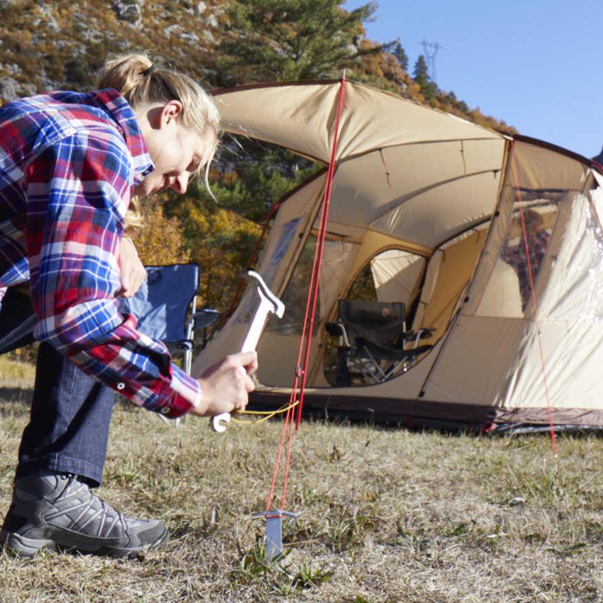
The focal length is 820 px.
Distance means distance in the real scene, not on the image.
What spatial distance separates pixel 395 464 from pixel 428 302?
4.26 meters

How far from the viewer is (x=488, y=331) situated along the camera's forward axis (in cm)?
589

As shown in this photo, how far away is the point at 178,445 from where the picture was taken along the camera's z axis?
4.26 metres

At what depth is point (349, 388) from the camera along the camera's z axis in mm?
6427

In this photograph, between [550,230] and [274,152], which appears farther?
[274,152]

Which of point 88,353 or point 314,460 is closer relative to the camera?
point 88,353

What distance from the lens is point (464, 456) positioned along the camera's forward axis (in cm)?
433

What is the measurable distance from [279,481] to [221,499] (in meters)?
0.35

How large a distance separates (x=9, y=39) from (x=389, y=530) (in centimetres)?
4929

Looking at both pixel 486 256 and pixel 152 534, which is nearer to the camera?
pixel 152 534

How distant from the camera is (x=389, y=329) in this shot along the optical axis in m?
7.99

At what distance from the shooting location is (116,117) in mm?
1792

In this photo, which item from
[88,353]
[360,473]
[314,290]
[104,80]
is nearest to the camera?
[88,353]

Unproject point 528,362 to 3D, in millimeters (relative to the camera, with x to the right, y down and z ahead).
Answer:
(1568, 419, 5609)

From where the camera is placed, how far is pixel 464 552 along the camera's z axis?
2537mm

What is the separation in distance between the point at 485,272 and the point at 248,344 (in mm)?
4549

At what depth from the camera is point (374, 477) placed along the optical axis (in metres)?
3.56

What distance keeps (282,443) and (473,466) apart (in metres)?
0.93

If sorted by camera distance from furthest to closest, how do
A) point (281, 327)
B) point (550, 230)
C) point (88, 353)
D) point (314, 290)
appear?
point (281, 327) → point (550, 230) → point (314, 290) → point (88, 353)

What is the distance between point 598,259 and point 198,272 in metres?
2.89

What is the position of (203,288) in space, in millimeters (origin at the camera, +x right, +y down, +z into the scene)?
(-2476, -376, 21514)

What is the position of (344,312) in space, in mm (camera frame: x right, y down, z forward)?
(423, 93, 7869)

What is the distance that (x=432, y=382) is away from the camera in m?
5.96
